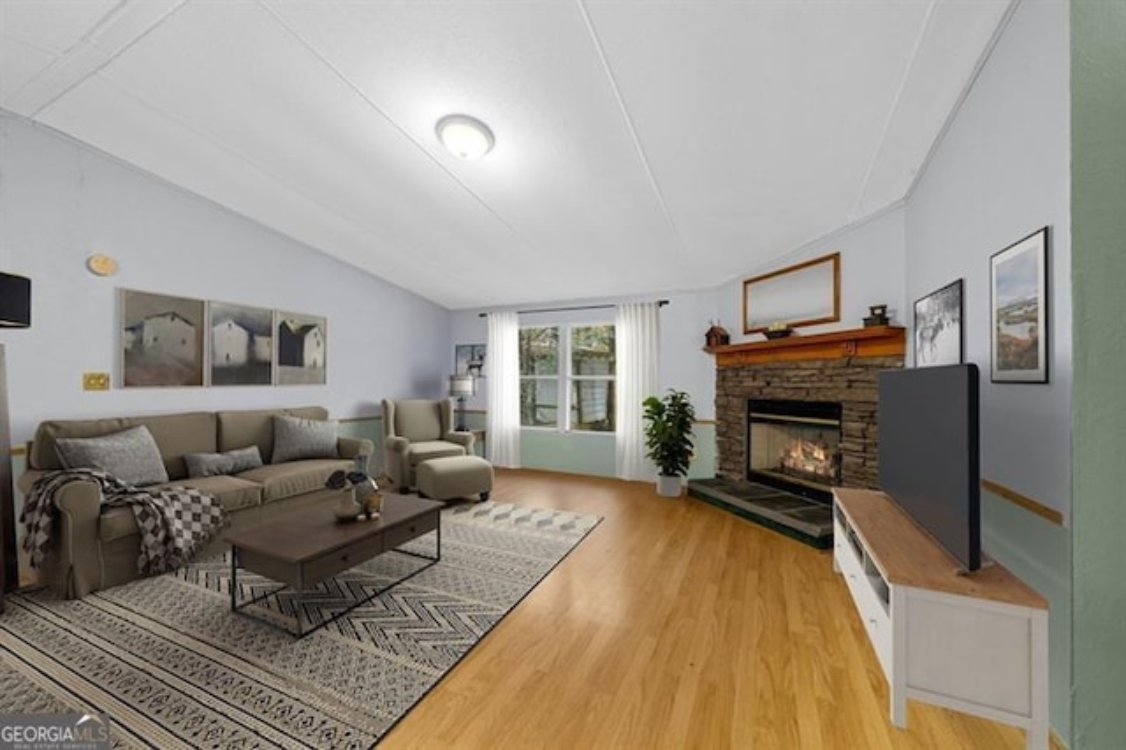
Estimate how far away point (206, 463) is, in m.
3.440
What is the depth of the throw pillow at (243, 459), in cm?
369.9
